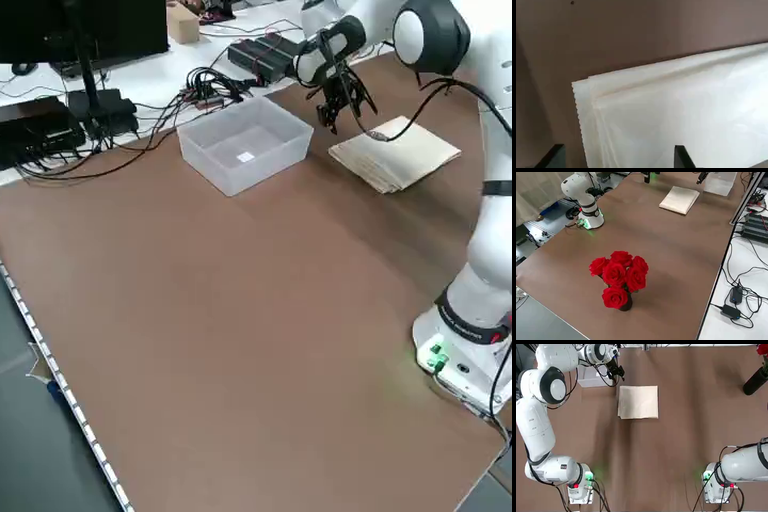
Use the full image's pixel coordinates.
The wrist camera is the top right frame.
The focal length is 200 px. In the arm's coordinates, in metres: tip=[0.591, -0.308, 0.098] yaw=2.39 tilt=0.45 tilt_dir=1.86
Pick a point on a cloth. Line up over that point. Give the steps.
Cloth: at (686, 112)
Where the gripper would land: (596, 104)
Offset right in the image ≈ 0.127 m
Offset up in the image ≈ -0.033 m
Image right, in the arm's axes = (cos(yaw), sin(yaw)) = (cos(2.39), sin(2.39)) = (-0.731, 0.683)
Image up, in the arm's axes = (-sin(yaw), cos(yaw)) = (-0.683, -0.731)
Move = offset right · image right + offset up · image up = 0.127 · (-0.731, 0.683) + (-0.033) · (-0.683, -0.731) = (-0.070, 0.111) m
New position = tip + move = (0.591, -0.308) + (-0.070, 0.111) = (0.521, -0.197) m
Distance to move = √((-0.070)² + 0.111²) = 0.131 m
Lined up before moving (within 0.02 m)? 0.131 ≥ 0.02, so no
